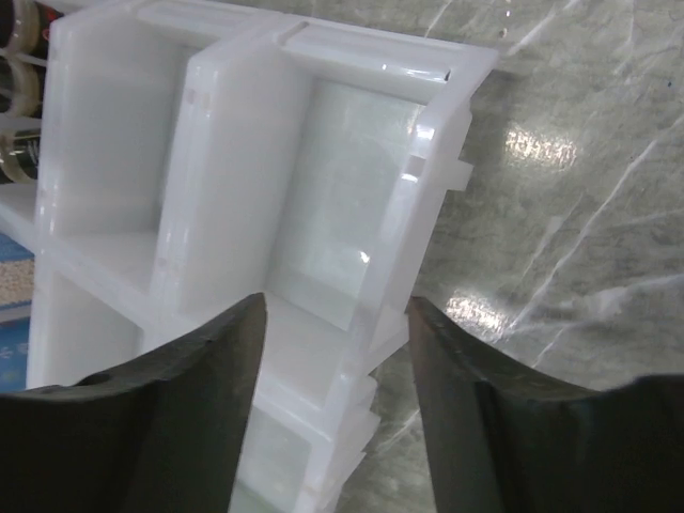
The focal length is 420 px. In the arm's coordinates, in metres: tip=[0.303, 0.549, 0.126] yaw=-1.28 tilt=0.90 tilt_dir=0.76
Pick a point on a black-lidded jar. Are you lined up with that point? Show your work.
Black-lidded jar: at (19, 146)
Going straight down, the gripper lands at: (369, 294)
Error right in the picture ≈ -0.283 m
Error up in the picture ≈ 0.081 m
Picture right, in the arm's axes = (cos(yaw), sin(yaw)) = (cos(-1.28), sin(-1.28)) = (0.287, -0.958)
Picture up, in the arm's axes = (-sin(yaw), cos(yaw)) = (0.958, 0.287)
Move = error right * picture right + error up * picture up = -0.283 * (0.287, -0.958) + 0.081 * (0.958, 0.287) = (-0.004, 0.294) m
Goal = tip + move = (0.303, 0.549) + (-0.004, 0.294) = (0.299, 0.843) m
Distance to move = sqrt((-0.004)^2 + 0.294^2) = 0.294 m
Lined up (within 0.02 m)? 0.294 >= 0.02, so no
